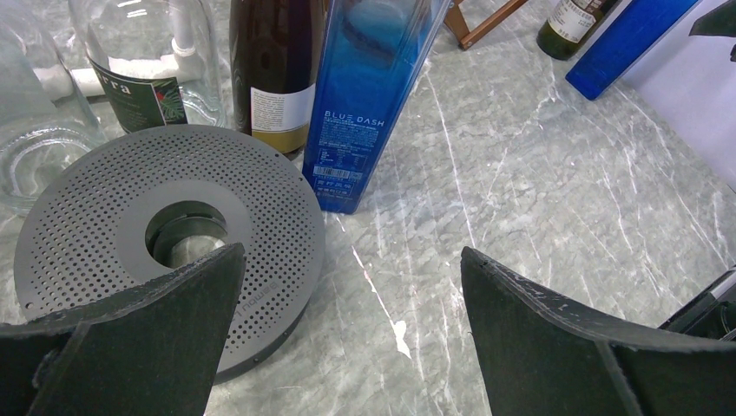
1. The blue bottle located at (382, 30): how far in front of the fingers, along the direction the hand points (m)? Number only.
0.125
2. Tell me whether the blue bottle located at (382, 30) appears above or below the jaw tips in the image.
above
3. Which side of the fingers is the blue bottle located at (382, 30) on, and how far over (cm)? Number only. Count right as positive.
1.3
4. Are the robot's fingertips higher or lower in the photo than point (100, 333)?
higher
